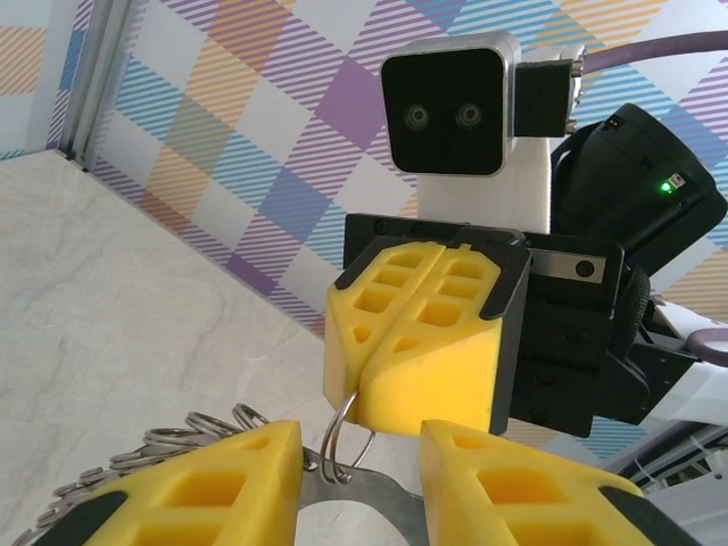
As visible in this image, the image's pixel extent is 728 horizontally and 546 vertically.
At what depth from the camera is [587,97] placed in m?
0.524

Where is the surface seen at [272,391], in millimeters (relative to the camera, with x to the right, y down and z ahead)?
(-106, 146, 555)

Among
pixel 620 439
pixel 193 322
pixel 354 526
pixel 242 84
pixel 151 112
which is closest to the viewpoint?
pixel 354 526

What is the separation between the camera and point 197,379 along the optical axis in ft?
1.663

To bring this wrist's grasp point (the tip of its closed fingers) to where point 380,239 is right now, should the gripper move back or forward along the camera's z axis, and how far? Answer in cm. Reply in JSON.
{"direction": "forward", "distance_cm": 6.2}

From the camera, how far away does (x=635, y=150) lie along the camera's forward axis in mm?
195

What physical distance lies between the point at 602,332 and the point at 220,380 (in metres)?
0.458

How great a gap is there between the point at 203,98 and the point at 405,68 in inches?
22.62

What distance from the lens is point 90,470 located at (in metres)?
0.380

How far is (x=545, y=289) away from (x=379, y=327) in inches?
3.05

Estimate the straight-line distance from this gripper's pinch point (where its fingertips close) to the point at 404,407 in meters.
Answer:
0.015

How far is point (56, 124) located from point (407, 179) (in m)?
0.523

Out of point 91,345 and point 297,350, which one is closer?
point 91,345

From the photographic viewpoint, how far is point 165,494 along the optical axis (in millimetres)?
64

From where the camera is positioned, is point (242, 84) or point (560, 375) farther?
point (242, 84)

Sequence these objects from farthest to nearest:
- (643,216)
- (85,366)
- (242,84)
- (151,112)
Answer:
(151,112) → (242,84) → (85,366) → (643,216)

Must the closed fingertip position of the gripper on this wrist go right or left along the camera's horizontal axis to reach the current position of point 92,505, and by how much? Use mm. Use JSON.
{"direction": "left", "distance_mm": 37}

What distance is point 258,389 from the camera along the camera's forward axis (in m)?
0.545

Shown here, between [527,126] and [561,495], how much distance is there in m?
0.118

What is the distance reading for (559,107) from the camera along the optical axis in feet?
0.454

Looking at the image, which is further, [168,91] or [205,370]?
[168,91]

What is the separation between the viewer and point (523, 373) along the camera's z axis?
0.524 feet

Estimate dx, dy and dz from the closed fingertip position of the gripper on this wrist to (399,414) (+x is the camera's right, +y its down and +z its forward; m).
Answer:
(0.009, -0.003, 0.010)

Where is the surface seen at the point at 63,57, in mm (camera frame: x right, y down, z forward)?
(-391, -289, 587)

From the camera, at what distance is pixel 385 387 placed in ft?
0.328

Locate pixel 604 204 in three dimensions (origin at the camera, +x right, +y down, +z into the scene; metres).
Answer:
(0.112, -0.032, 0.201)

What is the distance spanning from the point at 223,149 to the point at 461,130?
0.580 meters
